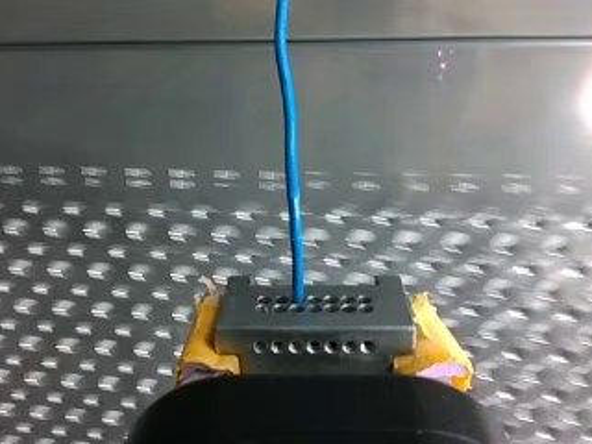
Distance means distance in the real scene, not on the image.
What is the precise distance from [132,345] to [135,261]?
1.71 inches

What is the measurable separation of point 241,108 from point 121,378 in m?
0.147

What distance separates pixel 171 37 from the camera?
22.8 centimetres

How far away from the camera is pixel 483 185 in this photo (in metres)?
0.225

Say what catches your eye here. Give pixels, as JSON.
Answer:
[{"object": "blue cable", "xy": [289, 165]}]

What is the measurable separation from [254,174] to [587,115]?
13.3 cm

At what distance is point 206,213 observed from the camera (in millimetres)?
247

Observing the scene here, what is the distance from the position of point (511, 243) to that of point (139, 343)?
0.580ft

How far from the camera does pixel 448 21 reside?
0.211 m

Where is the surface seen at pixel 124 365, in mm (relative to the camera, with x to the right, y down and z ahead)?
(-85, 71, 276)

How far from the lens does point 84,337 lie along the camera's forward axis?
0.273 meters

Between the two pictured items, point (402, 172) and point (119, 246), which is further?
point (119, 246)

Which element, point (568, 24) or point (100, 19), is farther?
point (100, 19)

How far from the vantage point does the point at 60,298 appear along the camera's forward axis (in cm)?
26.9

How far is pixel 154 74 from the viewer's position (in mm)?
233

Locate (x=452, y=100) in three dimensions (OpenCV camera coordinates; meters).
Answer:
(0.061, -0.047, 0.218)

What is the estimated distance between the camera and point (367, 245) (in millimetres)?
239

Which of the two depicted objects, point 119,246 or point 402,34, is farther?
point 119,246
